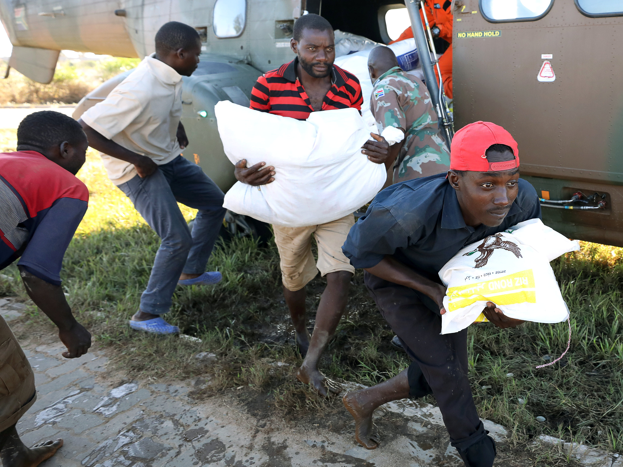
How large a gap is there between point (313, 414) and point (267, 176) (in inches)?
48.9

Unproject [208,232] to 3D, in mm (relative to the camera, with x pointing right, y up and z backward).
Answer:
(-804, 8, -4151)

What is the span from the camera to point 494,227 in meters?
1.99

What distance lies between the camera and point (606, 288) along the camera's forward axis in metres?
3.84

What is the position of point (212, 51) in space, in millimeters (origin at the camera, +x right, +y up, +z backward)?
(-972, 1787, -5222)

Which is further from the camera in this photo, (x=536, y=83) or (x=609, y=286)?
(x=609, y=286)

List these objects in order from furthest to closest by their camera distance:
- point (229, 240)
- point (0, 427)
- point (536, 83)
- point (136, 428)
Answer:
point (229, 240), point (536, 83), point (136, 428), point (0, 427)

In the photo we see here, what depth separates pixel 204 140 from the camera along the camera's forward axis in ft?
14.7

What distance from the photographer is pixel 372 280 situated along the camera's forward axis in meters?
2.26

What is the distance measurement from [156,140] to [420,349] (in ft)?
7.87

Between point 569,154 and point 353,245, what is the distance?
6.27ft

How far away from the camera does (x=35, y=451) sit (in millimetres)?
2410

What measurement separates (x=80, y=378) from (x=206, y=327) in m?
0.91

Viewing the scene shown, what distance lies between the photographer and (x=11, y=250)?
81.9 inches

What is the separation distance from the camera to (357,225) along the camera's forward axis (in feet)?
6.61

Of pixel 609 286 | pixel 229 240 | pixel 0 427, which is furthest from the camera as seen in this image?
pixel 229 240

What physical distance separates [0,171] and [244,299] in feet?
7.85

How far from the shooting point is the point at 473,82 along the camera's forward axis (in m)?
3.50

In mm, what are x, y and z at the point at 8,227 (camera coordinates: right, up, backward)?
(-1157, 23, -2027)

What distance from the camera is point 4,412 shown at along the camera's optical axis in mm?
2107

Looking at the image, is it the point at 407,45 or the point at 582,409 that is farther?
the point at 407,45

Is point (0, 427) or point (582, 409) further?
point (582, 409)

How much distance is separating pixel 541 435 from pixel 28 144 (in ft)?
8.73
